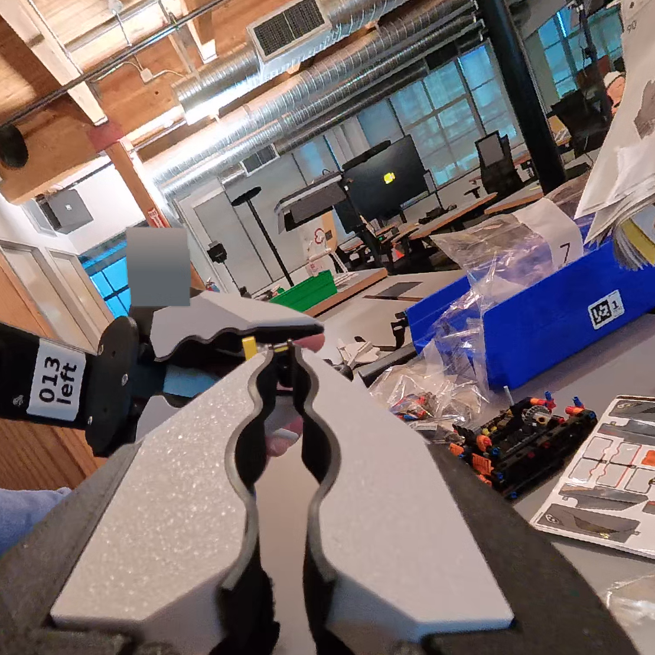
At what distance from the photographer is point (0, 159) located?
465.2 cm

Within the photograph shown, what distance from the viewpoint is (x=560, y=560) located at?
0.071m

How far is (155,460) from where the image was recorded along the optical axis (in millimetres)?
84

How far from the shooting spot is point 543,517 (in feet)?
1.120

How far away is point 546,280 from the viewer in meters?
0.547

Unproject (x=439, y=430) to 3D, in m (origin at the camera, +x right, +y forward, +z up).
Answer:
(0.117, 0.510, -0.119)

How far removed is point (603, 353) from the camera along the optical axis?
555 mm

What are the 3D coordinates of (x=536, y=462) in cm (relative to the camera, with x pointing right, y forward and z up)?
(16.9, 39.6, -11.7)

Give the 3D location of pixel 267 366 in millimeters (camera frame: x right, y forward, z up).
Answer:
(-16, 120, -12)

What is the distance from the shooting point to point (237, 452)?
91 mm

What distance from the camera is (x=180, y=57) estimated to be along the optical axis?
4756 mm

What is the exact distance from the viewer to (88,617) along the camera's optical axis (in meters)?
0.055
